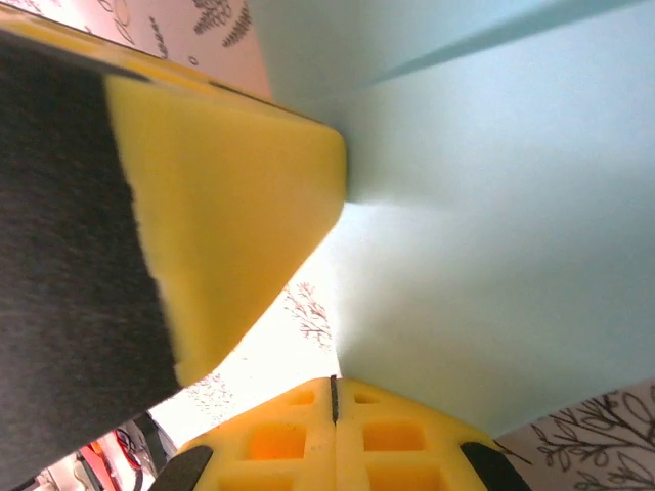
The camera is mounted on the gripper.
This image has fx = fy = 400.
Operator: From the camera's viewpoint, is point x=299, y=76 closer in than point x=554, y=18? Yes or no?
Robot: No
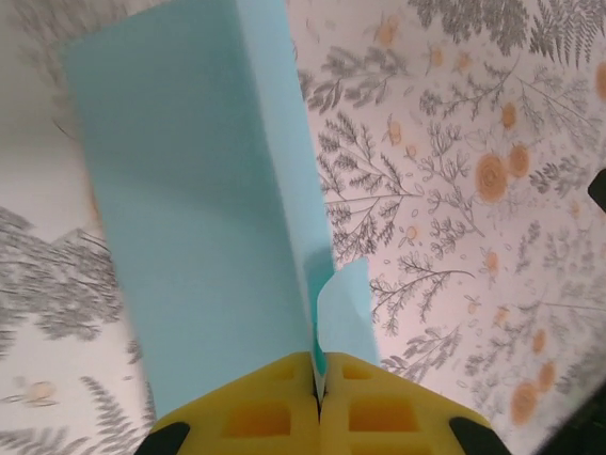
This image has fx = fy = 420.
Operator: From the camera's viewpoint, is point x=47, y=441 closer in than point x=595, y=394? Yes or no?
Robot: Yes
